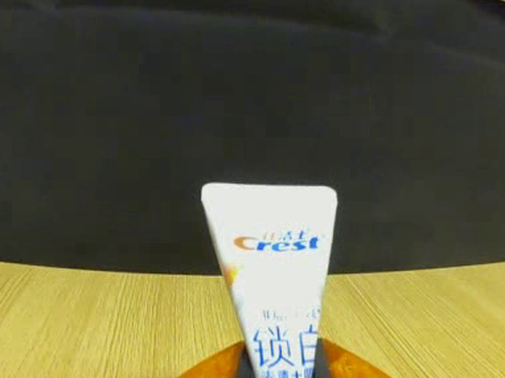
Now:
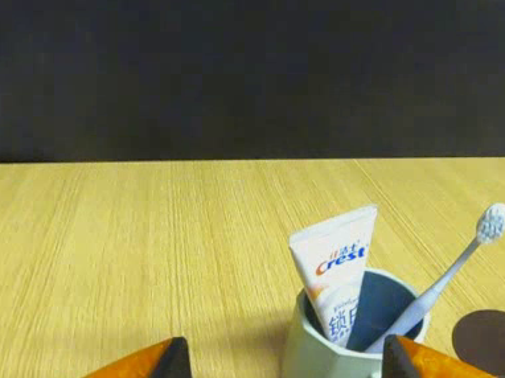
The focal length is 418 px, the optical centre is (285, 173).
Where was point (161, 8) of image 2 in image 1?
[109, 86]
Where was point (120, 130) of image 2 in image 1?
[67, 227]
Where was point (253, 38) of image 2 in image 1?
[213, 125]
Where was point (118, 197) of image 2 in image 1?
[55, 304]
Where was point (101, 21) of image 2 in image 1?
[44, 99]
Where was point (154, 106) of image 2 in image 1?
[102, 202]
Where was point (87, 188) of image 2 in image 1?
[26, 289]
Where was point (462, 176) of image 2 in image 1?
[476, 284]
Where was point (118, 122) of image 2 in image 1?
[63, 218]
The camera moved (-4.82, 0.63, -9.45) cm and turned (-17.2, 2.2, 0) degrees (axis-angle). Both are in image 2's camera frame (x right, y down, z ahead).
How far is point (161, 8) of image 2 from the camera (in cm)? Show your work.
Match in image 1: (109, 86)
Lens distortion: too large to triangulate
Depth by eye ≈ 42.0 cm
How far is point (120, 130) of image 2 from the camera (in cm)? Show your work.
Match in image 1: (67, 227)
Lens distortion: too large to triangulate
Depth by eye ≈ 50.5 cm
